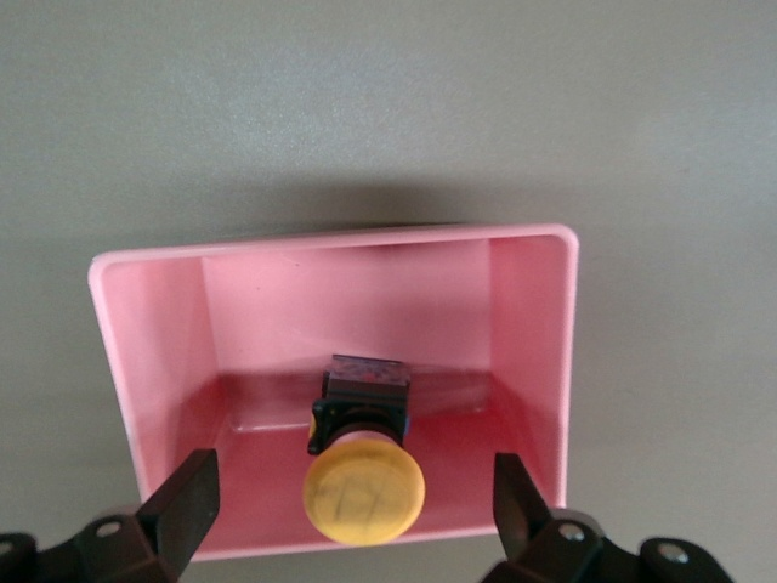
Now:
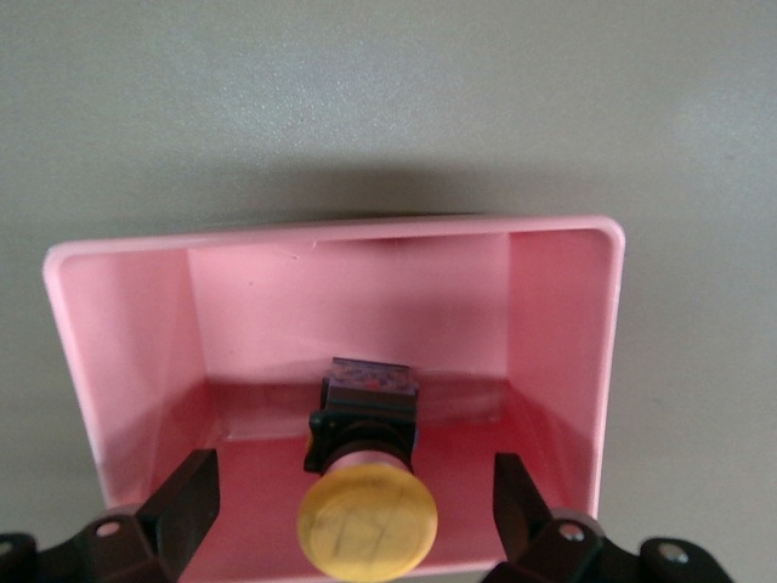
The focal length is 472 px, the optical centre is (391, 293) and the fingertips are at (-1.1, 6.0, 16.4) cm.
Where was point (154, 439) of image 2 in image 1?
[176, 429]
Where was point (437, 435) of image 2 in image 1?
[429, 424]
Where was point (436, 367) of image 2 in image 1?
[426, 362]
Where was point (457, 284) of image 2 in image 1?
[443, 286]
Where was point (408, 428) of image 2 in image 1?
[399, 413]
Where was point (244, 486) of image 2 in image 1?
[253, 470]
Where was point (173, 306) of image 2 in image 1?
[190, 309]
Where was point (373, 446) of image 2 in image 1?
[368, 427]
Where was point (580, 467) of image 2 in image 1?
[552, 450]
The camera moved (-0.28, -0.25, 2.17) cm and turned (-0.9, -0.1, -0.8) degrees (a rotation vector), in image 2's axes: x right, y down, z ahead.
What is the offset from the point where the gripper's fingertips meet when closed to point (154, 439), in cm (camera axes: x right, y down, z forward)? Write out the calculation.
In image 1: (176, 429)
Lens distortion: small
Corrected for the turn = (176, 429) rotated by (0.9, 0.1, 0.8) degrees = (176, 418)
Disparity in x = 176 − 154 = 22 px
Pixels from centre = 176 − 391 = -215 px
Depth = (focal length × move right − pixels from centre × move ahead) / disparity = (472 × (-0.28) − (-215) × 2.17) / 22 = (-132.16 − (-466.55)) / 22 = 334.39 / 22 = 15.2 cm
Right of the camera = (x − centre x) × depth / focal length = (154 − 391) × 15.2 / 472 = -7.6 cm
Down from the camera = (y − centre y) × depth / focal length = (439 − 293) × 15.2 / 472 = 4.7 cm
From the fingertips = (right, down, depth) − fingertips = (-7.6, 4.7, 15.2) − (-1.1, 6.0, 16.4) = (-6.5, -1.3, -1.2) cm
Between the fingers? no
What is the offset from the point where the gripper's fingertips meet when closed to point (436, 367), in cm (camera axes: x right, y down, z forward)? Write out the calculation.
In image 1: (426, 362)
Lens distortion: small
Corrected for the turn = (426, 362) rotated by (0.9, 0.1, 0.8) degrees = (426, 355)
Disparity in y = 355 − 367 = -12 px
Pixels from centre = 355 − 293 = 62 px
Depth = (focal length × move down − pixels from centre × move ahead) / disparity = (472 × (-0.25) − 62 × 2.17) / (-12) = (-118 − 134.54) / (-12) = -252.54 / (-12) = 21.0 cm
Right of the camera = (x − centre x) × depth / focal length = (436 − 391) × 21.0 / 472 = 2.0 cm
Down from the camera = (y − centre y) × depth / focal length = (367 − 293) × 21.0 / 472 = 3.3 cm
From the fingertips = (right, down, depth) − fingertips = (2.0, 3.3, 21.0) − (-1.1, 6.0, 16.4) = (3.1, -2.7, 4.6) cm
Between the fingers? no
